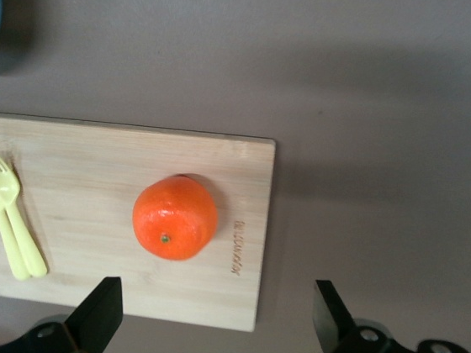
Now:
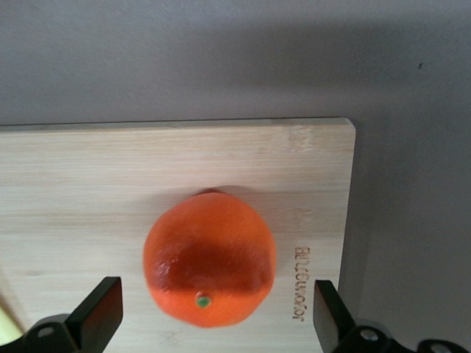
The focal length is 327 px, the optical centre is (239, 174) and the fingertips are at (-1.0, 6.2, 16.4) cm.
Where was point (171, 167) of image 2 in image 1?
[157, 157]
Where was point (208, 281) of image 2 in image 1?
[169, 227]
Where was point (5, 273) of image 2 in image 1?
[40, 216]
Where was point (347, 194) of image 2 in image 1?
[269, 188]
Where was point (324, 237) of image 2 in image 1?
[253, 216]
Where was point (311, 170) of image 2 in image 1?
[246, 170]
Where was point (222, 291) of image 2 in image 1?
[177, 235]
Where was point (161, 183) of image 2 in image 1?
[150, 167]
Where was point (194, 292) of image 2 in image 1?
[160, 233]
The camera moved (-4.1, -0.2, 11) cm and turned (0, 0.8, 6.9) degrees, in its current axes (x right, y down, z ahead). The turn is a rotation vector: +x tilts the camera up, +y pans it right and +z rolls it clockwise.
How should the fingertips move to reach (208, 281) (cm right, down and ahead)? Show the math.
Match in image 1: (169, 227)
Lens distortion: small
Without the rotation = (169, 227) rotated by (0, -0.8, -6.9) degrees = (171, 235)
Shift in y = 235 − 281 = -46 px
Pixels from centre = 235 − 174 = 61 px
Depth = (focal length × move down − pixels from centre × move ahead) / shift = (327 × (-0.2) − 61 × 11) / (-46) = (-65.4 − 671) / (-46) = -736.4 / (-46) = 16.0 cm
Right of the camera = (x − centre x) × depth / focal length = (208 − 239) × 16.0 / 327 = -1.5 cm
Down from the camera = (y − centre y) × depth / focal length = (281 − 174) × 16.0 / 327 = 5.2 cm
Offset = (right, down, depth) − fingertips = (-1.5, 5.2, 16.0) − (-1.0, 6.2, 16.4) = (-0.5, -1.0, -0.4) cm
Between the fingers? maybe
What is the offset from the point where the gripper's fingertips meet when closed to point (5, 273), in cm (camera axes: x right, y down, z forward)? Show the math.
Match in image 1: (40, 216)
Lens distortion: small
Without the rotation = (40, 216) rotated by (0, -0.8, -6.9) degrees = (40, 240)
Shift in x = 40 − 5 = 35 px
Pixels from centre = 40 − 239 = -199 px
Depth = (focal length × move right − pixels from centre × move ahead) / shift = (327 × (-4.1) − (-199) × 11) / 35 = (-1340.7 − (-2189)) / 35 = 848.3 / 35 = 24.2 cm
Right of the camera ≈ -17.5 cm
Down from the camera ≈ 7.5 cm
Offset = (right, down, depth) − fingertips = (-17.5, 7.5, 24.2) − (-1.0, 6.2, 16.4) = (-16.5, 1.3, 7.8) cm
Between the fingers? no
